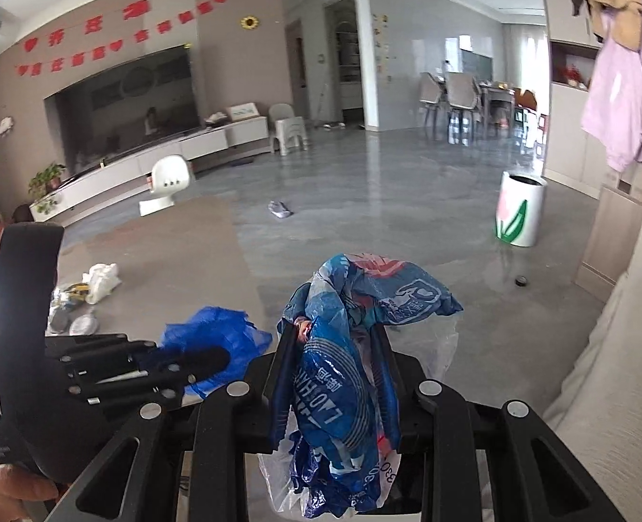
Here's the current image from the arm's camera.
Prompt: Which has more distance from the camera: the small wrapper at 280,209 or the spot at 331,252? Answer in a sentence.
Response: Of the spot at 331,252 and the small wrapper at 280,209, the camera is farther from the small wrapper at 280,209.

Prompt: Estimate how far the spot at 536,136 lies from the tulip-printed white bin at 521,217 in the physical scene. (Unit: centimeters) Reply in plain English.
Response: Straight-line distance, the tulip-printed white bin at 521,217 to the spot at 536,136: 383.5 cm.

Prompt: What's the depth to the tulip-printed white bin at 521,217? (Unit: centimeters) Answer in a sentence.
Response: Relative to the camera, the tulip-printed white bin at 521,217 sits at a depth of 101.2 cm.

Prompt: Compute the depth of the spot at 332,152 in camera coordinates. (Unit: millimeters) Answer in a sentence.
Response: The range from the camera to the spot at 332,152 is 2763 mm.

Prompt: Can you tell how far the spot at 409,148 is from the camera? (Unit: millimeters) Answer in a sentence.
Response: The depth of the spot at 409,148 is 2712 mm.

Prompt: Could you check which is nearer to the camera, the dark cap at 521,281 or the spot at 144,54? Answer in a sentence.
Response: Of the dark cap at 521,281 and the spot at 144,54, nearest the camera position is the dark cap at 521,281.

